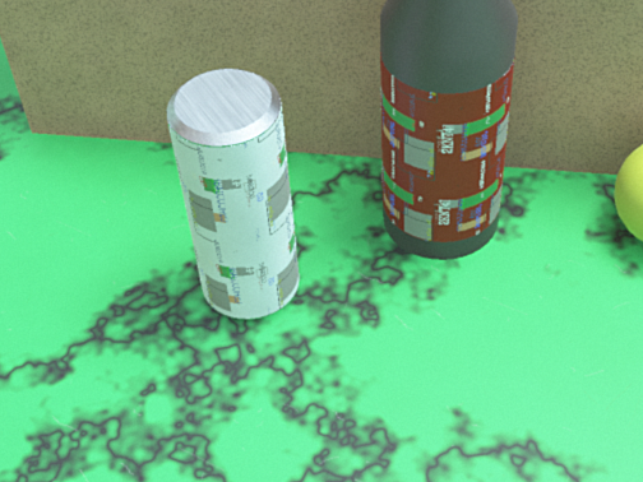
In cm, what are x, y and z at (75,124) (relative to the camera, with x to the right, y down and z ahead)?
(-15.4, -7.3, 67.5)

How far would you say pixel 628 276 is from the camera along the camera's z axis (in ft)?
1.916

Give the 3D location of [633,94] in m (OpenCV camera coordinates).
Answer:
(0.171, -0.080, 0.590)

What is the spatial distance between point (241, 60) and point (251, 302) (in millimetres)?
146

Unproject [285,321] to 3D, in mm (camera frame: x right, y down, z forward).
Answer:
(-19, 43, 575)

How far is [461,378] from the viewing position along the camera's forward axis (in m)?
0.546

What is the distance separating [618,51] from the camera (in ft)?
1.869

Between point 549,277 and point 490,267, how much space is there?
0.105 ft

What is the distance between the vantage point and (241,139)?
1.574 feet

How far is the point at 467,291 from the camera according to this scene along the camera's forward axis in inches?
22.95

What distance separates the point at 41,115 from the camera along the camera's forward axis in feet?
2.212

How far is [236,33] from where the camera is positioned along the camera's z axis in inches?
23.67

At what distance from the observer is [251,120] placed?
0.483 metres

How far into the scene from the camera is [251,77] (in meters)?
0.504
